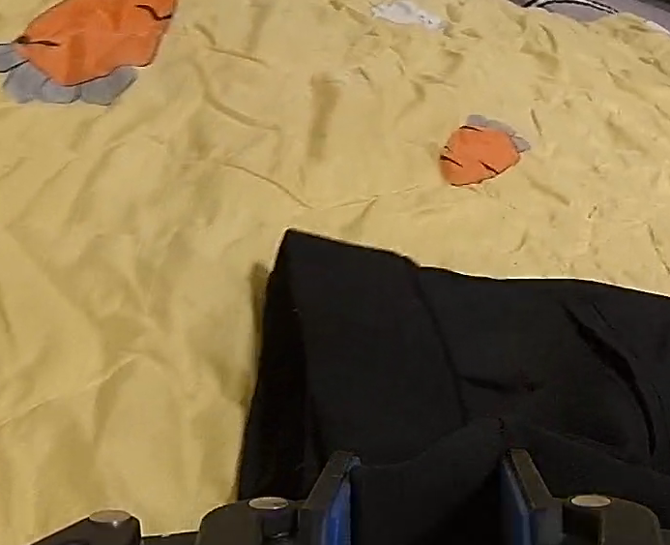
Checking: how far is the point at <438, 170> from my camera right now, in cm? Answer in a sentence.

The point at <438, 170> appears at a camera distance of 39.2 cm.

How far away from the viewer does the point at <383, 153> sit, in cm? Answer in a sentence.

The distance from the camera to the point at <383, 153> comes out to 38.6 cm.

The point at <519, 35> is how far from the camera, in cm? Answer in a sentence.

From the viewpoint of this photo, the point at <519, 35> is 65.0 cm away.

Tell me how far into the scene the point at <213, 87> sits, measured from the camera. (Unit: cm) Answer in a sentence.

The camera sees the point at <213, 87> at a depth of 39.4 cm.

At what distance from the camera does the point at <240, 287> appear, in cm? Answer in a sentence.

The photo places the point at <240, 287> at a depth of 27.0 cm.

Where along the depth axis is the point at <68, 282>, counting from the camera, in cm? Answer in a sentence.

Relative to the camera, the point at <68, 282> sits at a depth of 25.0 cm.

